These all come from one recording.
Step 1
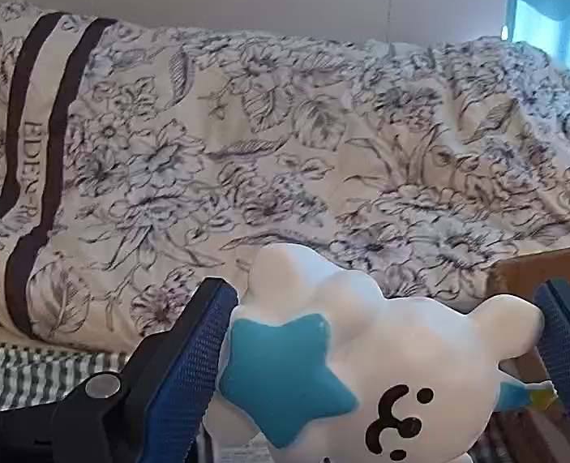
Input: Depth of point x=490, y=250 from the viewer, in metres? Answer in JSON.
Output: {"value_m": 0.589}
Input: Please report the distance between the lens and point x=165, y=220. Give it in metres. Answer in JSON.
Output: {"value_m": 0.694}
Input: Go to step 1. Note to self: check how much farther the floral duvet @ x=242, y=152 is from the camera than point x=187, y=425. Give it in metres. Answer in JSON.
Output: {"value_m": 0.683}
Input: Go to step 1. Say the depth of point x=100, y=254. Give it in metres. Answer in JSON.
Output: {"value_m": 0.637}
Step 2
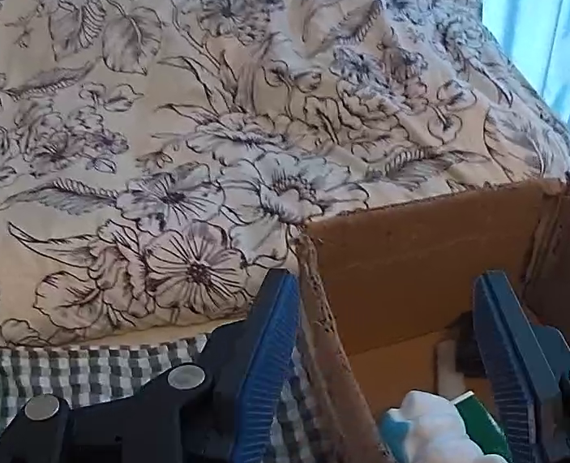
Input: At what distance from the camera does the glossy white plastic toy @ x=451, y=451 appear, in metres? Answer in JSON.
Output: {"value_m": 0.207}
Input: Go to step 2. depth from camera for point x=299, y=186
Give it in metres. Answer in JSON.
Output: {"value_m": 0.469}
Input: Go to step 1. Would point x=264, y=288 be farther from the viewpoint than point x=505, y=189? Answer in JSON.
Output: {"value": false}
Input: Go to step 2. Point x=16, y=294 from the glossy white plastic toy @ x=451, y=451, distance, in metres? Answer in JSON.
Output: {"value_m": 0.372}
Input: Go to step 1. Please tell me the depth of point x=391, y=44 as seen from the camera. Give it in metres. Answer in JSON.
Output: {"value_m": 0.886}
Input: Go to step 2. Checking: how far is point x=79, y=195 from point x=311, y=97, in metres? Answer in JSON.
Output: {"value_m": 0.262}
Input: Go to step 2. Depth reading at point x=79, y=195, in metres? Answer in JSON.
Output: {"value_m": 0.452}
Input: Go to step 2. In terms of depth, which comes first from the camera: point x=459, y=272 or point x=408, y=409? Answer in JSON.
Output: {"value": "point x=408, y=409"}
